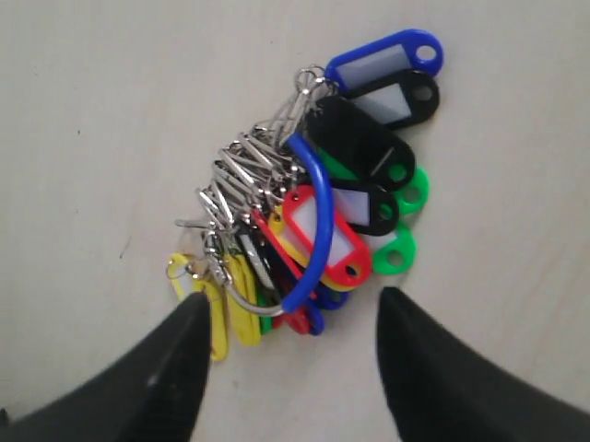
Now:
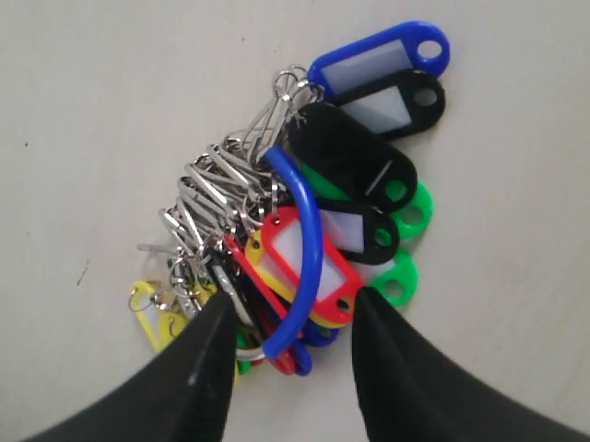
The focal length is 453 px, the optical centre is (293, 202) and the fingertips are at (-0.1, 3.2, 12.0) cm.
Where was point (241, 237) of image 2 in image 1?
[265, 213]
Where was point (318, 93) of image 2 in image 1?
[333, 88]
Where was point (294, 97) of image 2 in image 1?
[313, 91]
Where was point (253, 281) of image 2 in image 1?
[275, 248]
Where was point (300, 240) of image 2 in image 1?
[314, 215]
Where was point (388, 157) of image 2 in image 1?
[391, 144]
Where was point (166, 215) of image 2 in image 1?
[201, 194]
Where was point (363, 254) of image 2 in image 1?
[369, 227]
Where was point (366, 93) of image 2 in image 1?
[373, 89]
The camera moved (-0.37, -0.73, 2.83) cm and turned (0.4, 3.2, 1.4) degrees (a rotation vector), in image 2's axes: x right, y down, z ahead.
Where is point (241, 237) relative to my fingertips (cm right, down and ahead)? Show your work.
Same point in image 1: (265, 213)
Lens distortion: small
Corrected for the turn = (265, 213) rotated by (-0.4, -3.2, -1.4) degrees = (240, 217)
Disparity in y = 217 − 237 = -20 px
Pixels from centre = 217 − 202 = 15 px
Depth = (focal length × move down − pixels from centre × move ahead) / disparity = (453 × (-0.73) − 15 × 2.83) / (-20) = (-330.69 − 42.45) / (-20) = -373.14 / (-20) = 18.7 cm
Right of the camera = (x − centre x) × depth / focal length = (241 − 293) × 18.7 / 453 = -2.1 cm
Down from the camera = (y − centre y) × depth / focal length = (237 − 202) × 18.7 / 453 = 1.4 cm
From the fingertips = (right, down, depth) − fingertips = (-2.1, 1.4, 18.7) − (-0.1, 3.2, 12.0) = (-2.0, -1.8, 6.7) cm
Would the fingertips close on that exact spot? no
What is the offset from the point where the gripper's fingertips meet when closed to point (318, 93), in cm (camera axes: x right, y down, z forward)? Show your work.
Same point in image 1: (333, 88)
Lens distortion: small
Corrected for the turn = (333, 88) rotated by (-0.4, -3.2, -1.4) degrees = (305, 91)
Disparity in x = 305 − 318 = -13 px
Pixels from centre = 305 − 293 = 12 px
Depth = (focal length × move right − pixels from centre × move ahead) / disparity = (453 × (-0.37) − 12 × 2.83) / (-13) = (-167.61 − 33.96) / (-13) = -201.57 / (-13) = 15.5 cm
Right of the camera = (x − centre x) × depth / focal length = (318 − 293) × 15.5 / 453 = 0.9 cm
Down from the camera = (y − centre y) × depth / focal length = (93 − 202) × 15.5 / 453 = -3.7 cm
From the fingertips = (right, down, depth) − fingertips = (0.9, -3.7, 15.5) − (-0.1, 3.2, 12.0) = (1.0, -6.9, 3.5) cm
Would the fingertips close on that exact spot? no
